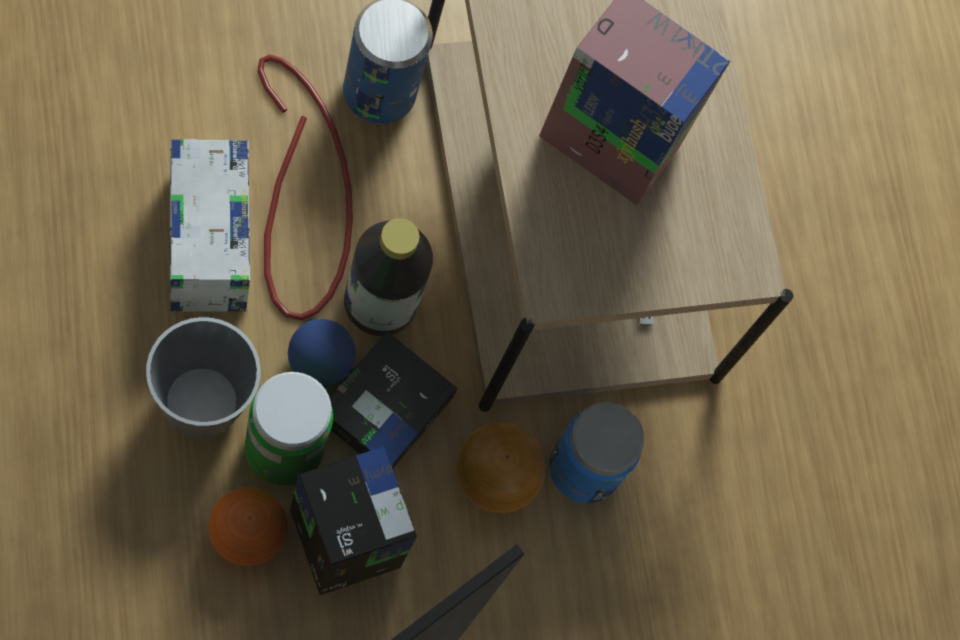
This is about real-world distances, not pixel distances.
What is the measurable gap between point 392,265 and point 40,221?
0.326 meters

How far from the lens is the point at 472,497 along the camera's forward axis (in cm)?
167.2

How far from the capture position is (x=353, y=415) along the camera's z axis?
1690mm

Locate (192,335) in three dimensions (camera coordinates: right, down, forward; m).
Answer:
(-0.233, 0.013, 1.655)

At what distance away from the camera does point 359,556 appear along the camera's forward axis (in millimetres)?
1565

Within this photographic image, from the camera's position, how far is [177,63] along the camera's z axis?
180.3 cm

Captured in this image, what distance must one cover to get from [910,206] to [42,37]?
79.4 centimetres

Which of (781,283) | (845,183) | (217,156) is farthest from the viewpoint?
(845,183)

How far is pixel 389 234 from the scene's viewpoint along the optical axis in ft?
5.287

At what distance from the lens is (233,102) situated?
179.8 cm

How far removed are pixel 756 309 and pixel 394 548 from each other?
0.425 metres

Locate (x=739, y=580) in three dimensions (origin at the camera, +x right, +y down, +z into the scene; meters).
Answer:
(0.220, 0.220, 1.725)

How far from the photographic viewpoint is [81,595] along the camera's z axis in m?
1.640

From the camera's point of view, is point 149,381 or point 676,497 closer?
point 149,381

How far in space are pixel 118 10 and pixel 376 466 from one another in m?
0.509

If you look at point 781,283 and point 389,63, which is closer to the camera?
point 781,283

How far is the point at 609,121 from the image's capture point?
150.1cm
